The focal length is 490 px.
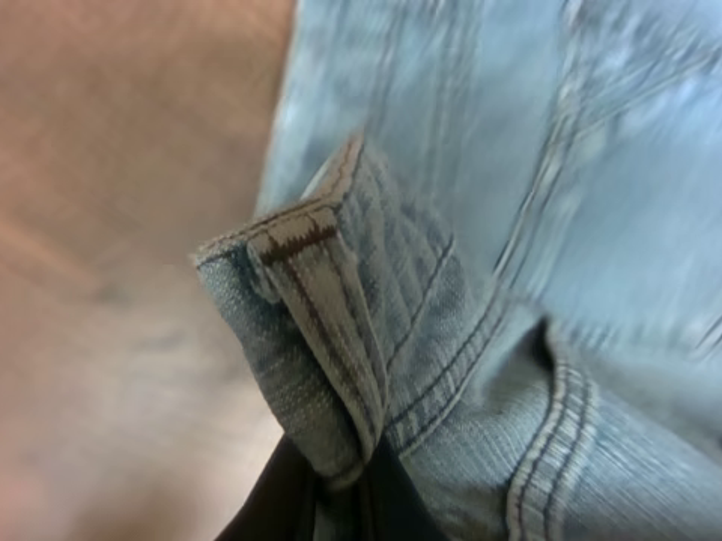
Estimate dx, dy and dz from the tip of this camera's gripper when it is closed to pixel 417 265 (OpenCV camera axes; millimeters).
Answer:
(27, -36, 103)

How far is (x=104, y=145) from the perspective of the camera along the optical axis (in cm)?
20.6

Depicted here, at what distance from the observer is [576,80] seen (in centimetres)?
19.7

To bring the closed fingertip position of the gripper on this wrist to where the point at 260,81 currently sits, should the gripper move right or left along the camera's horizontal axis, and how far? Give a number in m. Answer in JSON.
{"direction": "left", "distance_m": 0.036}

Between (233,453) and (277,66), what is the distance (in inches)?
7.19

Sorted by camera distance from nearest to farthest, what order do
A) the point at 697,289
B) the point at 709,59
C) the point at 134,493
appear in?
1. the point at 709,59
2. the point at 697,289
3. the point at 134,493

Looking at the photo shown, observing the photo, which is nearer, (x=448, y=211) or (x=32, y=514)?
(x=448, y=211)

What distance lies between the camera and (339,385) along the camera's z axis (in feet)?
0.274

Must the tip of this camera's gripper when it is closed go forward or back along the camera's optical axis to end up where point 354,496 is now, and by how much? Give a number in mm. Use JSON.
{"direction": "back", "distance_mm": 18}

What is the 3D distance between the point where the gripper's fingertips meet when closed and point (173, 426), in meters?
0.174

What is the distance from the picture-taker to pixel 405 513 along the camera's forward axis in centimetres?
6.1

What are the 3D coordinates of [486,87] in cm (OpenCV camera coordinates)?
(5.0, -7.4, 19.8)

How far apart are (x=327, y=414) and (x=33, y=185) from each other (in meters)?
0.201

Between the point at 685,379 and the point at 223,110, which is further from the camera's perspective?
the point at 685,379

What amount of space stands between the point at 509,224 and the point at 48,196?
0.202m

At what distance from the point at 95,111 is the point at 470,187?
16.2 cm

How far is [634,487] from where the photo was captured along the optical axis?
0.201 m

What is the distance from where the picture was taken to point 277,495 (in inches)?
2.53

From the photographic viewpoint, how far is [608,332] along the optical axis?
0.719 feet

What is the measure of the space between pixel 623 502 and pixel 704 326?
8.5 cm

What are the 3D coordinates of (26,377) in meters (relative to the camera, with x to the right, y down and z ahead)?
(-0.166, 0.053, 0.234)

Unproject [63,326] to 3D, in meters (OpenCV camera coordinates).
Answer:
(-0.142, 0.027, 0.227)

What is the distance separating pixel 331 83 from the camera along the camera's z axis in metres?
0.199

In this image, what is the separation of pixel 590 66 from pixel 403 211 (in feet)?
0.304

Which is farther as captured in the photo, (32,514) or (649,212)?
(32,514)

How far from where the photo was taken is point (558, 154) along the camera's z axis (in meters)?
0.204

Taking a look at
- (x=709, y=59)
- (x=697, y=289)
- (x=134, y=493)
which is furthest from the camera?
(x=134, y=493)
